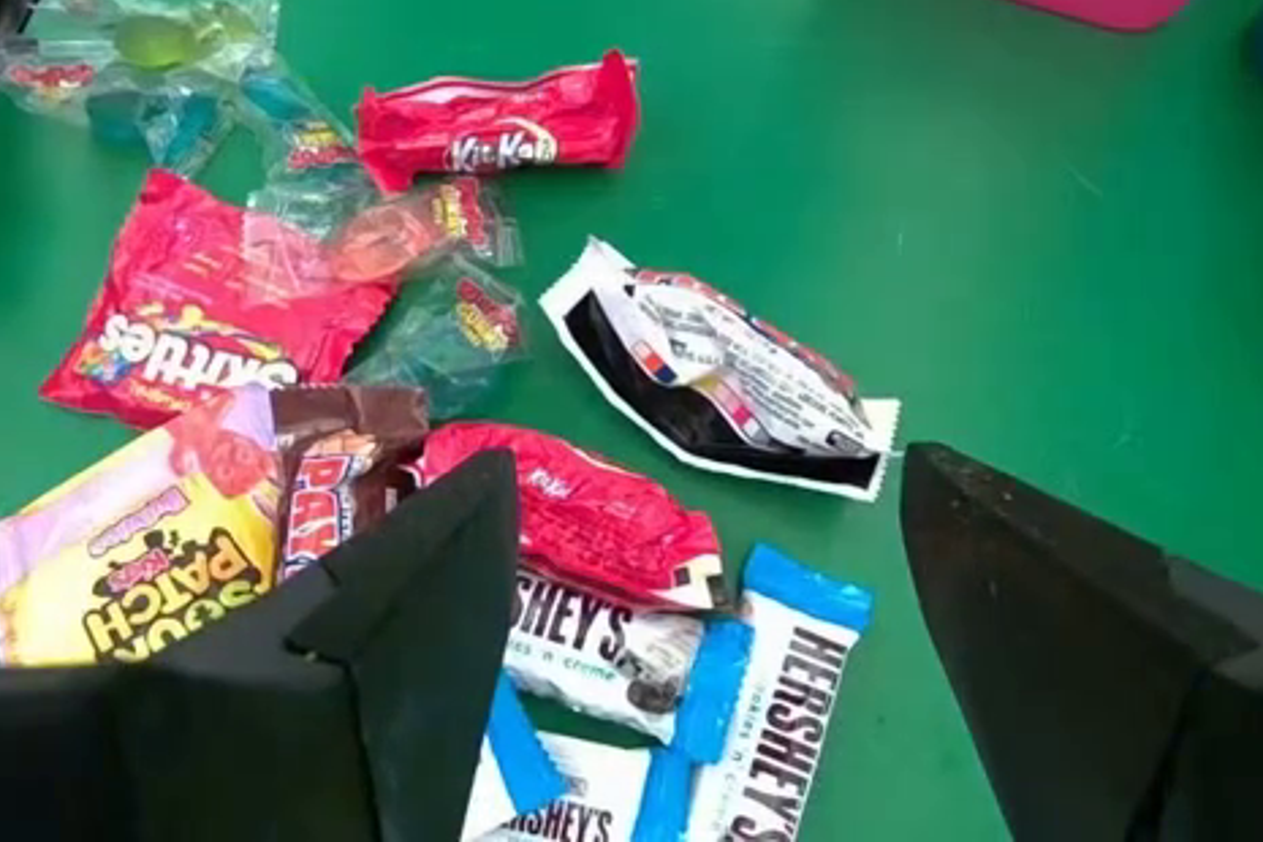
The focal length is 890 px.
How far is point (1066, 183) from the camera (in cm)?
27.3
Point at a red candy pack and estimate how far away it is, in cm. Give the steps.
Position in the image: (210, 321)
Endpoints: (181, 411), (275, 224)
Span in pixels = √((275 − 181)² + (411 − 224)²) = 209 px
Actual span ≈ 5.8 cm
Distance = focal length × actual span / span in pixels = 890 × 5.8 / 209 = 24.7 cm
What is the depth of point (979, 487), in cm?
9.0
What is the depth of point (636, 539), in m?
0.215
